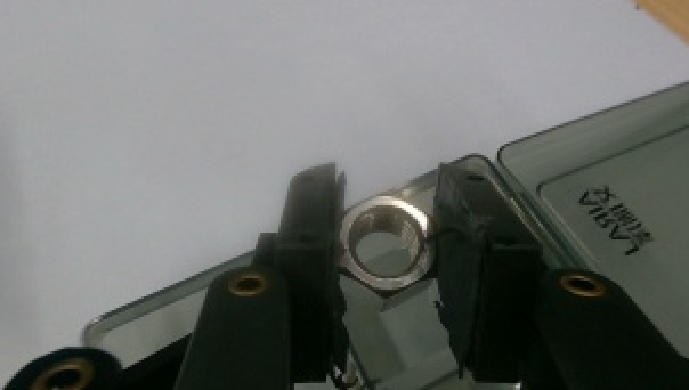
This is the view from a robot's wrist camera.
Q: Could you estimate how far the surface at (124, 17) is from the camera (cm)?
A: 26.0 cm
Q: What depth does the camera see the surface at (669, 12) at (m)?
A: 0.279 m
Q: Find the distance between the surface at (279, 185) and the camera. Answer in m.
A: 0.202 m
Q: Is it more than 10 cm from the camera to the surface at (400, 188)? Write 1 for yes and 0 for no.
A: 1
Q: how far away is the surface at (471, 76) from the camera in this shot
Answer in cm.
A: 23.1 cm
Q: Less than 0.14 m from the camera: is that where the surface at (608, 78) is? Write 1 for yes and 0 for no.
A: 0
